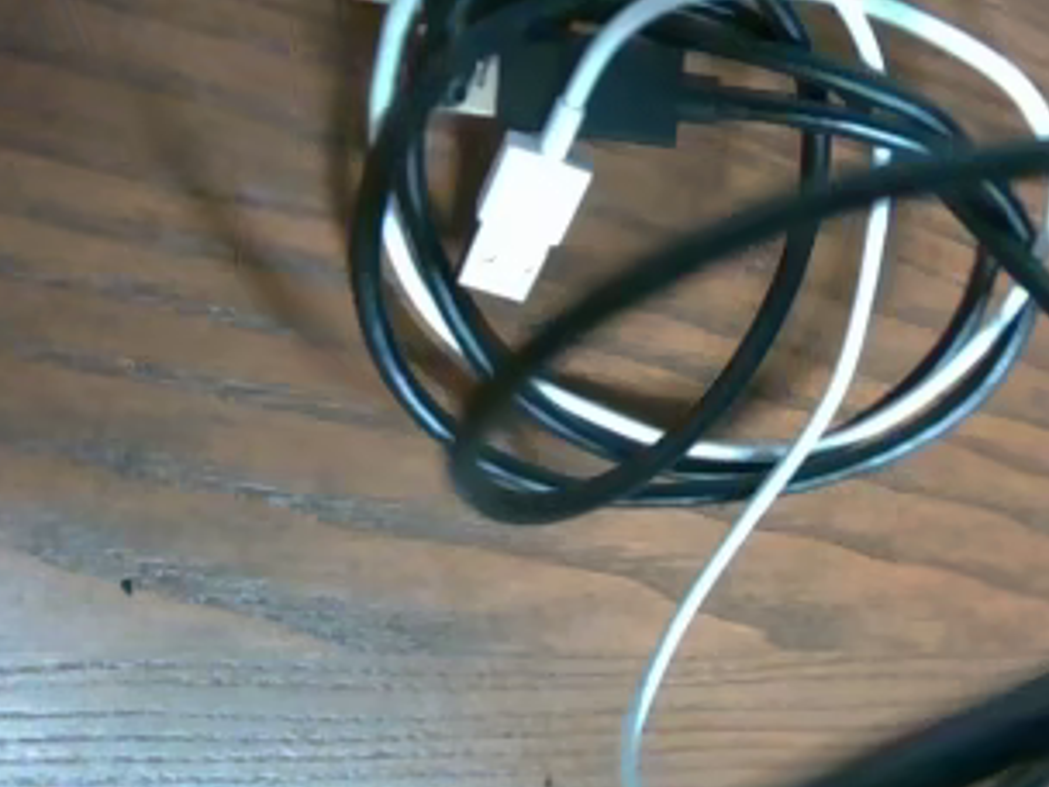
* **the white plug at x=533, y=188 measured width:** 14 millimetres.
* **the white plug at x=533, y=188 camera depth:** 176 millimetres.
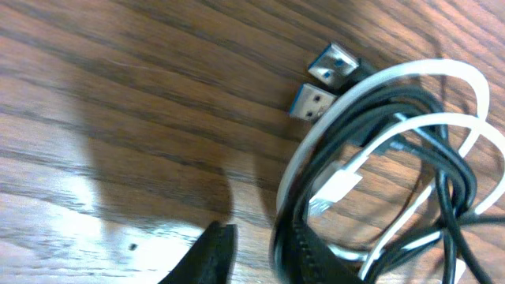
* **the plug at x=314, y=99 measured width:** 13 millimetres.
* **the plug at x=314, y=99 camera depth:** 96 millimetres.
